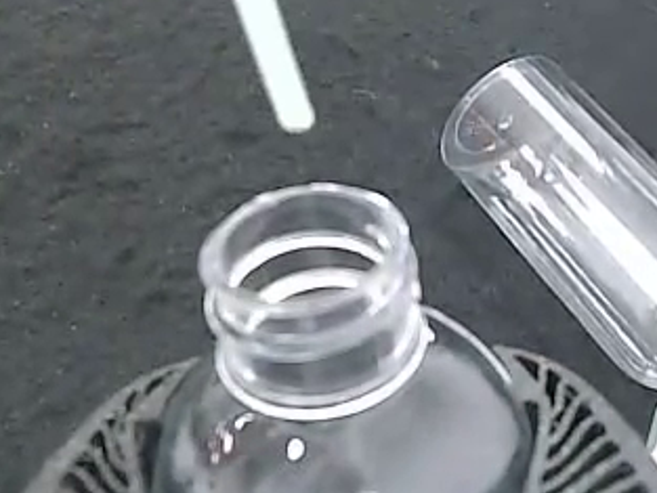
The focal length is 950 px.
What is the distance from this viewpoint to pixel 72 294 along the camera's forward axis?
0.819 feet

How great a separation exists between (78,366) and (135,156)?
0.238 ft

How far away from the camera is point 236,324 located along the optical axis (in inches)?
3.90

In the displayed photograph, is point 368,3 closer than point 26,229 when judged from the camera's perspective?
No

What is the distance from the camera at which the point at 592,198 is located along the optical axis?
0.784 feet

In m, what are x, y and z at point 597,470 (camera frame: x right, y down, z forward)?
(0.029, 0.024, 0.102)

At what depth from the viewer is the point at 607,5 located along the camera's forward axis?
1.135 ft

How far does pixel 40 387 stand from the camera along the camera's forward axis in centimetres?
23.2

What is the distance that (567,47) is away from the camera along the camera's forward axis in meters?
0.33

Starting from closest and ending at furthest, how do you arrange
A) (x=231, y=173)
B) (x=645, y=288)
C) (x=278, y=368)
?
(x=278, y=368), (x=645, y=288), (x=231, y=173)

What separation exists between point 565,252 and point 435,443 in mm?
146

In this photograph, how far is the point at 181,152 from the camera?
0.934ft

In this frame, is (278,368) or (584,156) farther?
(584,156)

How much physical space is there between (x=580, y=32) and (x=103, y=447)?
0.27 metres

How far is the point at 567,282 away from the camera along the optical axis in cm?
24.1

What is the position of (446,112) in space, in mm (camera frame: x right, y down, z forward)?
(38, -43, 304)
